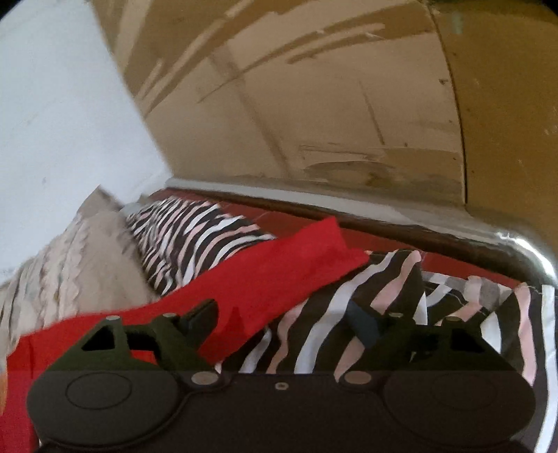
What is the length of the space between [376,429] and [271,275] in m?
0.172

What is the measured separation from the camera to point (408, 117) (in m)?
0.279

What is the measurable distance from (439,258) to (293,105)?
33.3 centimetres

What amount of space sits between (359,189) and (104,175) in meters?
1.234

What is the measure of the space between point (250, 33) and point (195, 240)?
0.364m

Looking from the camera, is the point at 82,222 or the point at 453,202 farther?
the point at 82,222

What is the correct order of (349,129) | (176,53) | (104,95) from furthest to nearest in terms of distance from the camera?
(104,95) > (176,53) > (349,129)

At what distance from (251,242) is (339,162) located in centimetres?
22.9

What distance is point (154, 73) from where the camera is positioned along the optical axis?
68.1 centimetres

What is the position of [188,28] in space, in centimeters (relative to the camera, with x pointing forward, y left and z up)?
(42.2, 21.8, 49.0)

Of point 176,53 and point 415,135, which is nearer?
point 415,135

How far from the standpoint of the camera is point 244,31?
13.53 inches

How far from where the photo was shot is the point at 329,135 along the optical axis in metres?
0.400

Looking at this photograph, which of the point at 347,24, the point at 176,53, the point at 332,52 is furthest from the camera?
the point at 176,53

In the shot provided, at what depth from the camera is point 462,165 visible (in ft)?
0.860

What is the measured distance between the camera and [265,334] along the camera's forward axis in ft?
0.641

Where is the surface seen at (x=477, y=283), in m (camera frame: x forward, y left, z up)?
(0.154, -0.146, -0.032)

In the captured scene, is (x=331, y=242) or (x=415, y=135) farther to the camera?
(x=415, y=135)

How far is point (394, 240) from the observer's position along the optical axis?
0.301 m

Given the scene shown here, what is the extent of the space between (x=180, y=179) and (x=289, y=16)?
982 mm

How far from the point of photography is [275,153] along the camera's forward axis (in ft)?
1.763

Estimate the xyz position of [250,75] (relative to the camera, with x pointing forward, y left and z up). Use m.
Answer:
(0.419, 0.060, 0.312)

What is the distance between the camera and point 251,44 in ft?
1.180
